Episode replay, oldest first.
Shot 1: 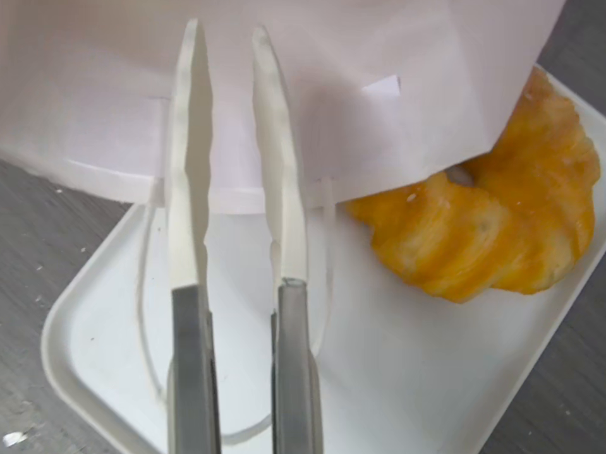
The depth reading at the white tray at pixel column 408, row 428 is 23.1 cm.
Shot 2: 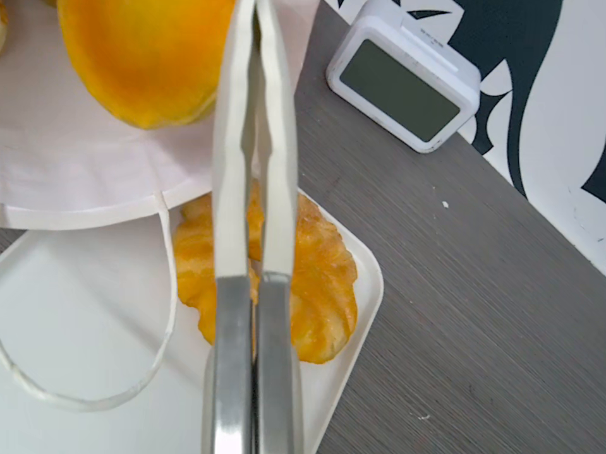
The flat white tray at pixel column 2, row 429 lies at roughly 19.7 cm from the camera.
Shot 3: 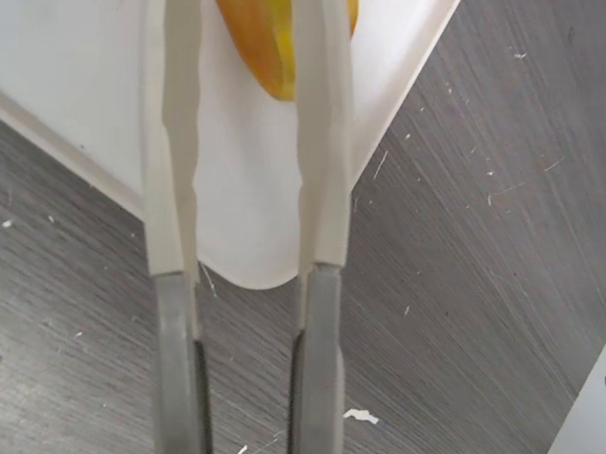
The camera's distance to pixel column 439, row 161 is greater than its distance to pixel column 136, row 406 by 10.3 cm.
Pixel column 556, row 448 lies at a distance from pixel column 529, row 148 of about 36.2 cm.
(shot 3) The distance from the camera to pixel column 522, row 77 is 32.6 cm.
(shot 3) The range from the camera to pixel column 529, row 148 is 34.3 cm.
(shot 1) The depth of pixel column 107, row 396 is 21.1 cm.
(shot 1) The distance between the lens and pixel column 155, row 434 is 21.0 cm.
